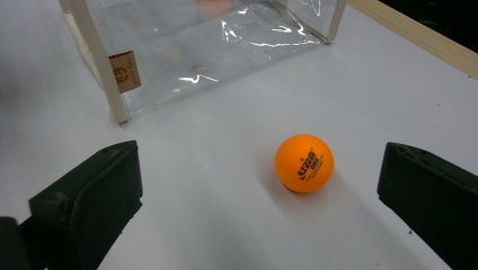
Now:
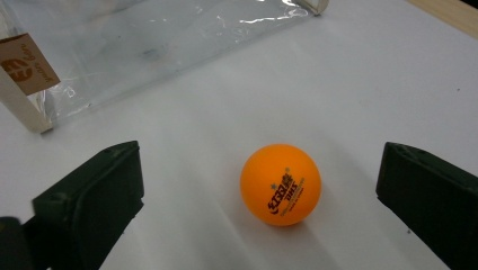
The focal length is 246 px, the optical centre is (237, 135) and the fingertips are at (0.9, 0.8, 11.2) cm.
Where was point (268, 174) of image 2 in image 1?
[297, 151]
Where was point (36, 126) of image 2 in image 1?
[120, 117]
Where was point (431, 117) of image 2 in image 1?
[417, 125]
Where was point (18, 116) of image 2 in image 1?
[112, 108]
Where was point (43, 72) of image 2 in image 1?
[134, 77]
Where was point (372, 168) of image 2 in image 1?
[374, 168]
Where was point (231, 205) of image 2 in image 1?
[265, 178]
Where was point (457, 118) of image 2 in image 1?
[437, 126]
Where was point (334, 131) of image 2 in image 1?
[342, 131]
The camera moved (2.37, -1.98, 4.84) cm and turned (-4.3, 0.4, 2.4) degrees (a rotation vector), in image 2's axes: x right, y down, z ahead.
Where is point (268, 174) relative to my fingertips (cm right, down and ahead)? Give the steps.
In image 1: (297, 151)
Lens distortion: small
Without the rotation = (297, 151) rotated by (4.3, -0.4, -2.4) degrees = (295, 130)
Parallax in y = 130 - 174 = -44 px
Pixels from centre = 130 - 135 = -5 px
Depth = (focal length * move down - pixels from centre * move ahead) / parallax = (246 * (-1.98) - (-5) * 4.84) / (-44) = (-487.08 - (-24.2)) / (-44) = -462.88 / (-44) = 10.5 cm
Right of the camera = (x - centre x) * depth / focal length = (268 - 237) * 10.5 / 246 = 1.3 cm
Down from the camera = (y - centre y) * depth / focal length = (174 - 135) * 10.5 / 246 = 1.7 cm
Offset = (right, down, depth) - fingertips = (1.3, 1.7, 10.5) - (0.9, 0.8, 11.2) = (0.4, 0.9, -0.7) cm
Between the fingers? yes
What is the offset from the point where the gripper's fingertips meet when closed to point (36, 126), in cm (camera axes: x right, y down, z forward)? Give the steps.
In image 1: (120, 117)
Lens distortion: small
Without the rotation = (120, 117) rotated by (4.3, -0.4, -2.4) degrees = (116, 103)
Parallax in x = 116 - 36 = 80 px
Pixels from centre = 116 - 237 = -121 px
Depth = (focal length * move right - pixels from centre * move ahead) / parallax = (246 * 2.37 - (-121) * 4.84) / 80 = (583.02 - (-585.64)) / 80 = 1168.66 / 80 = 14.6 cm
Right of the camera: about -12.1 cm
Down from the camera: about -0.5 cm
Offset = (right, down, depth) - fingertips = (-12.1, -0.5, 14.6) - (0.9, 0.8, 11.2) = (-13.0, -1.3, 3.4) cm
Between the fingers? no
